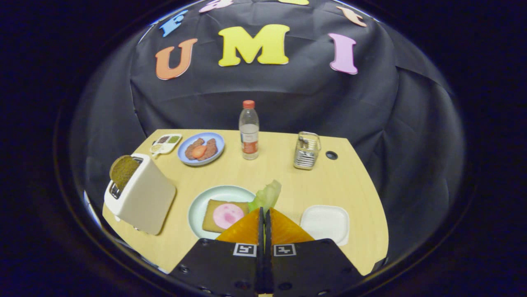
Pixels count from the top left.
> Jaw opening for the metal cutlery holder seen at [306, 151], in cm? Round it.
8 centimeters
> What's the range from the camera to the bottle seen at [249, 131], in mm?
395 millimeters
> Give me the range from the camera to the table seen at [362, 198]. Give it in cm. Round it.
32 centimeters
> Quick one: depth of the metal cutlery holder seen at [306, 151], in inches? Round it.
16 inches
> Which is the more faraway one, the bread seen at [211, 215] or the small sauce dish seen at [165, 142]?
The small sauce dish
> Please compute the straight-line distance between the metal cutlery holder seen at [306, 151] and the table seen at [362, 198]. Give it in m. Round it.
0.27 meters
